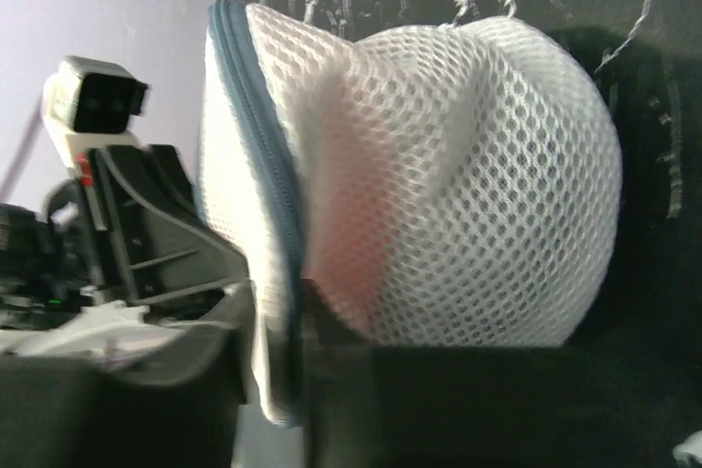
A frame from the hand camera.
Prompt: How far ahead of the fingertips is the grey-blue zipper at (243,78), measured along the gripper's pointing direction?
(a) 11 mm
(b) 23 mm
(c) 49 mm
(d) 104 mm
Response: (a) 11 mm

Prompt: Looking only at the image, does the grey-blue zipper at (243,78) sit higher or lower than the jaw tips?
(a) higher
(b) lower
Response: (a) higher

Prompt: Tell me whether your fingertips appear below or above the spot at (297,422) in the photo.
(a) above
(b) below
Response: (a) above

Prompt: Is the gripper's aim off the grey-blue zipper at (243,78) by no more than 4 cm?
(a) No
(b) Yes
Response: (a) No

